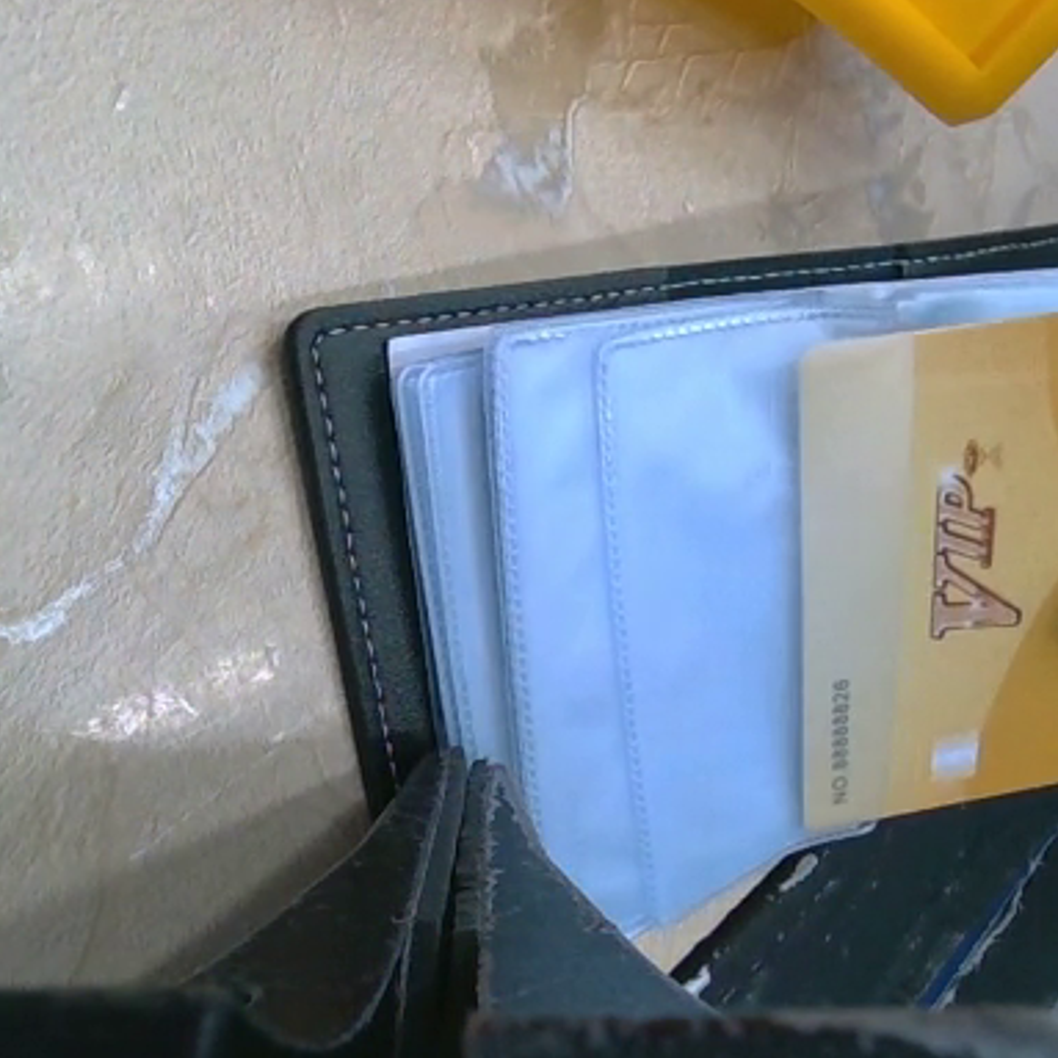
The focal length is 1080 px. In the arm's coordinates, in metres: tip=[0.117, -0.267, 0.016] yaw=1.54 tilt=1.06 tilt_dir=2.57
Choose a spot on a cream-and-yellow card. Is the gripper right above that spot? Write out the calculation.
Cream-and-yellow card: at (968, 454)
Where the gripper would land: (434, 780)
Offset right in the picture ~ 0.066 m
Offset up in the picture ~ 0.049 m
Picture right, in the arm's axes = (cos(yaw), sin(yaw)) = (cos(1.54), sin(1.54)) = (0.031, 1.000)
Picture up, in the arm's axes = (-sin(yaw), cos(yaw)) = (-1.000, 0.031)
Move = offset right * picture right + offset up * picture up = 0.066 * (0.031, 1.000) + 0.049 * (-1.000, 0.031) = (-0.047, 0.068) m
Goal = tip + move = (0.117, -0.267) + (-0.047, 0.068) = (0.070, -0.199) m
Length of the move = sqrt((-0.047)**2 + 0.068**2) = 0.083 m
Lined up (within 0.02 m)? 0.083 >= 0.02, so no
